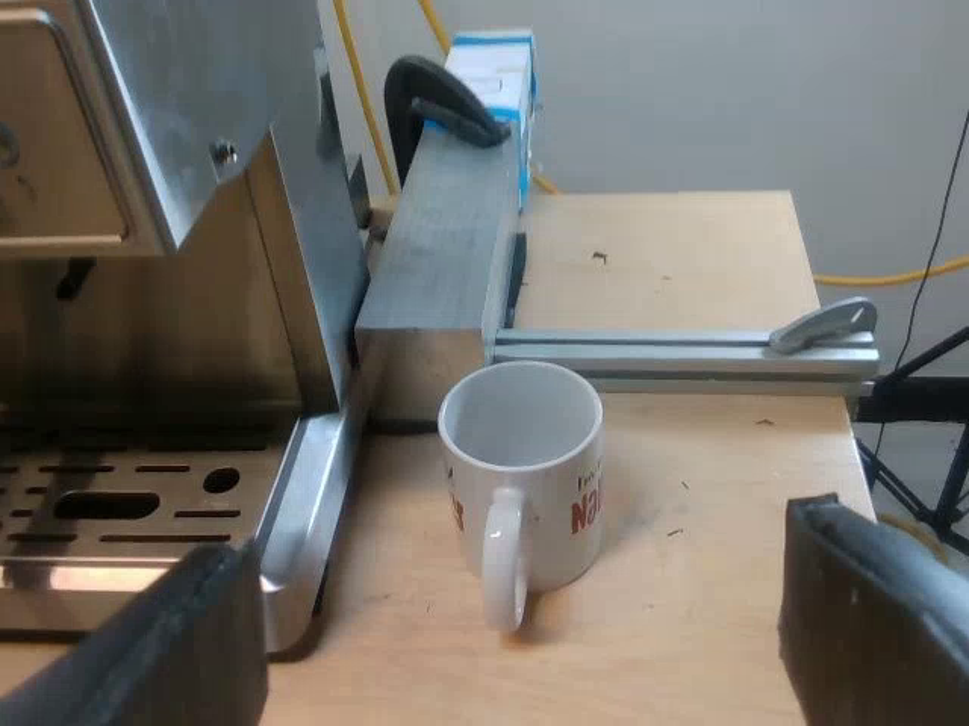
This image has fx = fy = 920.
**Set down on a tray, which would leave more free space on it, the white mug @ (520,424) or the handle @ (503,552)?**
the handle

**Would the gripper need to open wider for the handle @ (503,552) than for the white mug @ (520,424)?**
no

